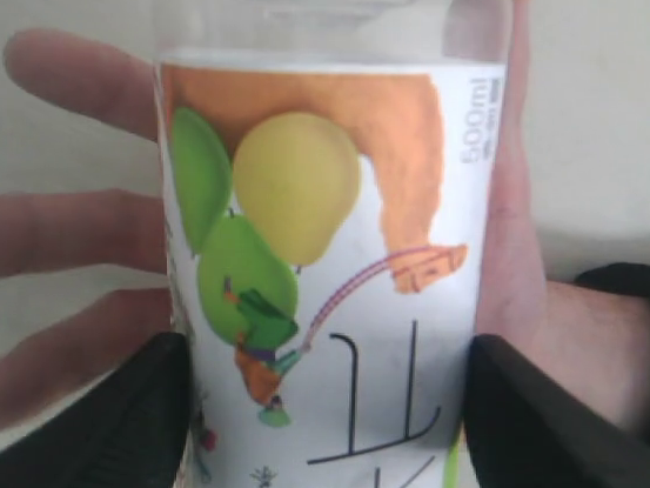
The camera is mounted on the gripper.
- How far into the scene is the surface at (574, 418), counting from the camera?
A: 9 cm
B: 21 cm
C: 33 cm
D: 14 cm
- A: 9 cm
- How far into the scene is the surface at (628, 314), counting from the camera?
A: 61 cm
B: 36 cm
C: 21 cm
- C: 21 cm
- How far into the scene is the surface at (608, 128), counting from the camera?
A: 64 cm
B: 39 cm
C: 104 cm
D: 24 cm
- D: 24 cm
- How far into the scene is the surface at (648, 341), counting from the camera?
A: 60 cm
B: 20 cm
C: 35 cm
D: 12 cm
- B: 20 cm
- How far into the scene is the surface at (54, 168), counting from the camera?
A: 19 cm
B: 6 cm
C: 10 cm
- A: 19 cm
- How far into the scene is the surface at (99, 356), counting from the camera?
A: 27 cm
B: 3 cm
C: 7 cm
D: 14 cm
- D: 14 cm
